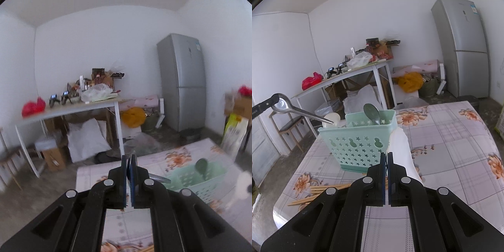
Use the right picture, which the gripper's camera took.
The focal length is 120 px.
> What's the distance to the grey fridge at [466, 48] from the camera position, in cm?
96.3 centimeters
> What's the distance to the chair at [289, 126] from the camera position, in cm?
125.0 centimeters
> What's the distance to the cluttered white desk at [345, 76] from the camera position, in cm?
94.7 centimeters
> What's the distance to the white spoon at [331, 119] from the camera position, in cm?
31.7 centimeters
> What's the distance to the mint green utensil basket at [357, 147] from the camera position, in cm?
24.4 centimeters
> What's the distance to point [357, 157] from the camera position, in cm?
26.7 centimeters
